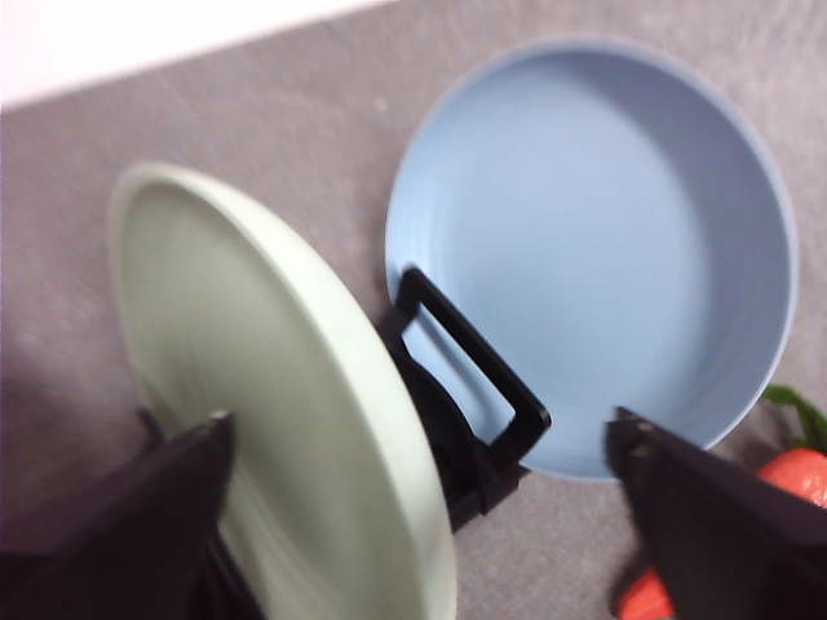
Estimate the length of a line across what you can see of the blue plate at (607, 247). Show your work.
Actual size ≈ 19.8 cm
Opposite edges: (464, 80), (737, 424)
Size in the image = √((737 − 464)² + (424 − 80)²) = 439 px
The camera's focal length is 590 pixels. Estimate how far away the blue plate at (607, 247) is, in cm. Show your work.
Depth = focal length × actual size ÷ size in the image = 590 × 19.8 ÷ 439 = 26.6 cm
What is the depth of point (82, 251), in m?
0.373
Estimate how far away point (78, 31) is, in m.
0.463
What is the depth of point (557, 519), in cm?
9.3
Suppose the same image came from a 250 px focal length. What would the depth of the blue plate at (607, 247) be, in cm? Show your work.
Depth = focal length × actual size ÷ size in the image = 250 × 19.8 ÷ 439 = 11.3 cm
